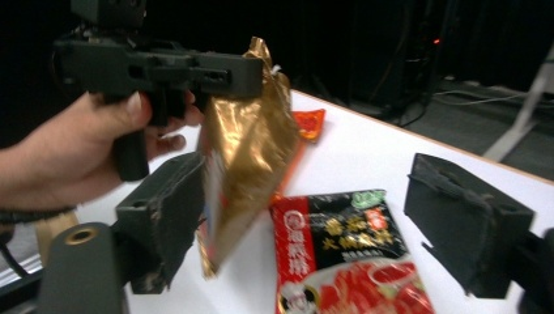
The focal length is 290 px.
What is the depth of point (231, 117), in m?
0.173
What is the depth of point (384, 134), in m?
0.510
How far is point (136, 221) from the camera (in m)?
0.063
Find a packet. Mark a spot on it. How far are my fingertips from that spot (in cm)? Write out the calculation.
Where the fingertips would meet: pixel (298, 173), depth: about 11.2 cm
Packet: pixel (346, 274), depth: about 27.6 cm
Ahead = object depth - fingertip depth = 27.6 - 11.2 = 16.4 cm
Right of the fingertips: about 6.0 cm
Down from the fingertips: about 10.8 cm
Distance = sqrt(ahead^2 + right^2 + down^2) = sqrt(16.4^2 + 6.0^2 + 10.8^2) = 20.5 cm
